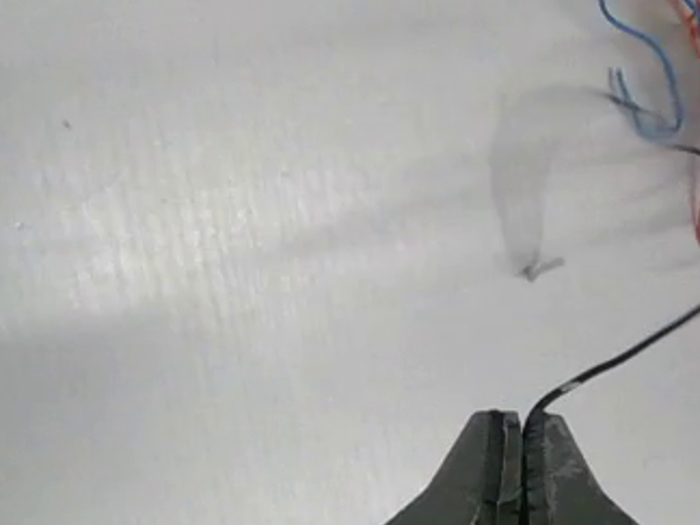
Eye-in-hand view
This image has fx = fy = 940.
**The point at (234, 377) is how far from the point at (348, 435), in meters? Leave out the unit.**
0.043

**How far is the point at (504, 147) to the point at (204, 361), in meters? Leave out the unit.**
0.127

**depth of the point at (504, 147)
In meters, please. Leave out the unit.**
0.334

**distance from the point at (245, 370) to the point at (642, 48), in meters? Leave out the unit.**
0.193

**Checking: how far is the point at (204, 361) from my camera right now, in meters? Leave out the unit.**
0.302

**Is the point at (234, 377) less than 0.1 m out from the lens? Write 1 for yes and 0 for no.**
0

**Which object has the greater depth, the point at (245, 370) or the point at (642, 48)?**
point at (642, 48)

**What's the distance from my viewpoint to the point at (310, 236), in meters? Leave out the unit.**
0.312

